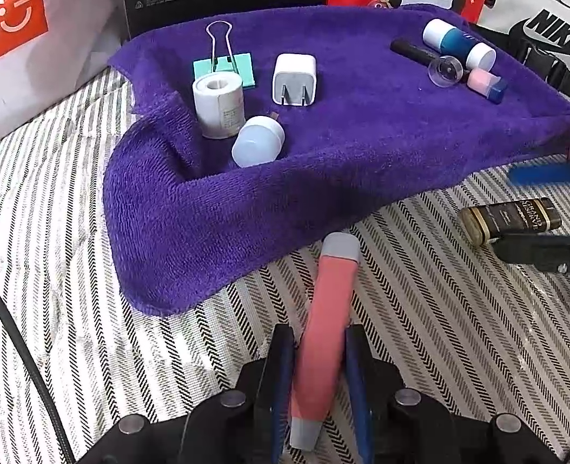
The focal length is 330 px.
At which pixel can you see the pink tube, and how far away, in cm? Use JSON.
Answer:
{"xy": [325, 339], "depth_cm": 11.3}

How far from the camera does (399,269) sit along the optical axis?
144 millimetres

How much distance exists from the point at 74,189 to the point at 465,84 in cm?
32.1

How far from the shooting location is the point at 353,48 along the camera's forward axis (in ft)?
0.891

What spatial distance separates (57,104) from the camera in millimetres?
234

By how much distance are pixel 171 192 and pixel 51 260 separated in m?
0.093

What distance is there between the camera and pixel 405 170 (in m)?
0.147

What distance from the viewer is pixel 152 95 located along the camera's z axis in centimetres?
16.2

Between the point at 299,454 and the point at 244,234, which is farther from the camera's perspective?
the point at 244,234

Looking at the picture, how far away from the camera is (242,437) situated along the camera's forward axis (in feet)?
0.220

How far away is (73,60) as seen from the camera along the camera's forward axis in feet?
0.709

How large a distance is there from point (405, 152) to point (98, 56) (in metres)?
0.286

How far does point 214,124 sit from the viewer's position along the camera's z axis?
17.9 centimetres

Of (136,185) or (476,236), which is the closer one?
(136,185)

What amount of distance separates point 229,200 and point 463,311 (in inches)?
4.37

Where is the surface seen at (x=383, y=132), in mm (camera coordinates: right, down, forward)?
(60, -63, 194)

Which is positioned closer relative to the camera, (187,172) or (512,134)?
(187,172)

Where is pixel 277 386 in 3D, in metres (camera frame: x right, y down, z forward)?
(-0.003, 0.041, 0.082)

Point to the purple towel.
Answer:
[350,134]
